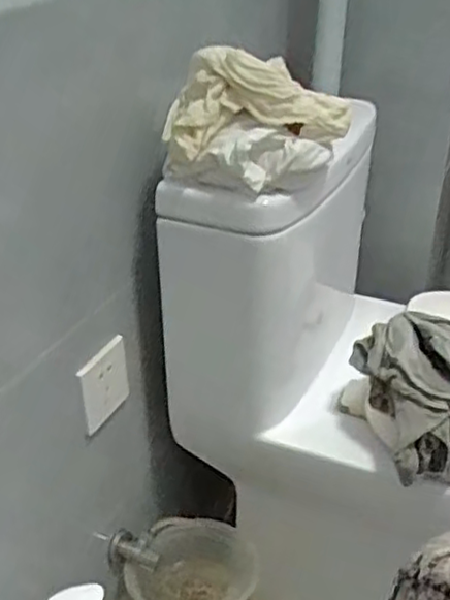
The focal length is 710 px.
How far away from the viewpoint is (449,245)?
1259 millimetres

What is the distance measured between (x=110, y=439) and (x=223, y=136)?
42.5 cm

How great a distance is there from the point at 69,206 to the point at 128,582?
1.640 ft

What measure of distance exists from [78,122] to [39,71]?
58 millimetres

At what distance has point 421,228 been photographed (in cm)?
121.1

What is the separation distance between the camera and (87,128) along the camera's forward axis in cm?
71.9

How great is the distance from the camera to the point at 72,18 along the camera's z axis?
0.69 meters

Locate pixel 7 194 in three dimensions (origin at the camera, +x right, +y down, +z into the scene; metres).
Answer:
(-0.229, -0.110, 0.749)

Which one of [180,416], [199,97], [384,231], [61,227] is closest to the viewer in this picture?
[199,97]

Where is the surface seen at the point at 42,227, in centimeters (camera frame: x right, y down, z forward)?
(-19.7, -7.8, 77.0)

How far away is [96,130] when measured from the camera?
72.0cm

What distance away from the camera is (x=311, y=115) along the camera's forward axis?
682 mm

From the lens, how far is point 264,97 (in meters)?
0.68

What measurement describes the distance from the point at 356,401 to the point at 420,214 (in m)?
0.42

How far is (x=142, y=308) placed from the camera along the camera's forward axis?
831 millimetres

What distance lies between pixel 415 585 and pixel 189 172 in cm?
43.2

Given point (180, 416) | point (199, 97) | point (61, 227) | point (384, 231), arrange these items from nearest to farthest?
point (199, 97), point (61, 227), point (180, 416), point (384, 231)

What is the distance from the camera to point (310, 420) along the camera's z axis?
863mm

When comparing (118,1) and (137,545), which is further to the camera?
(137,545)

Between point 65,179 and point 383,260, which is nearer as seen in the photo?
point 65,179

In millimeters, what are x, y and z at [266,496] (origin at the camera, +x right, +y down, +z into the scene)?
(57, 267, 946)

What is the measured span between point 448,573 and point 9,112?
57.9 centimetres

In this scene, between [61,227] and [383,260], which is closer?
[61,227]
